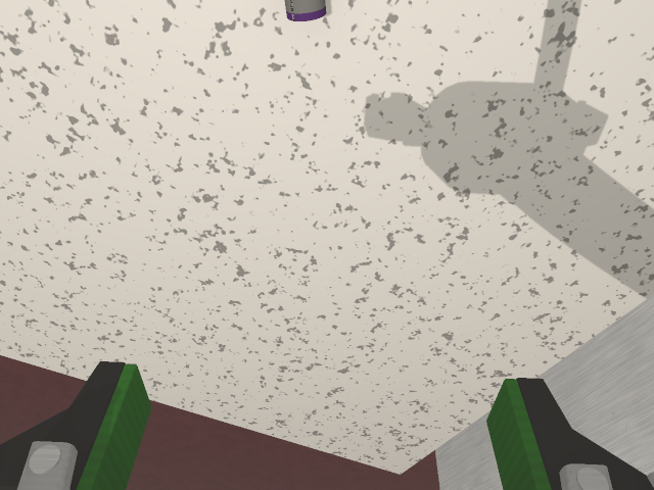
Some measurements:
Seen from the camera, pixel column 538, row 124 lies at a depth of 38.9 centimetres.
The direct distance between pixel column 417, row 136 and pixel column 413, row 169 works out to 3.1 centimetres.
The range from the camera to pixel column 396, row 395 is 63.6 centimetres.
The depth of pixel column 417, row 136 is 40.0 centimetres.
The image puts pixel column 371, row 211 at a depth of 45.0 centimetres.
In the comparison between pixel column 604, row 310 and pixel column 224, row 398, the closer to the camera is pixel column 604, row 310.
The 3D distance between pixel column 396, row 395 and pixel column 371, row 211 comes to 29.1 centimetres.
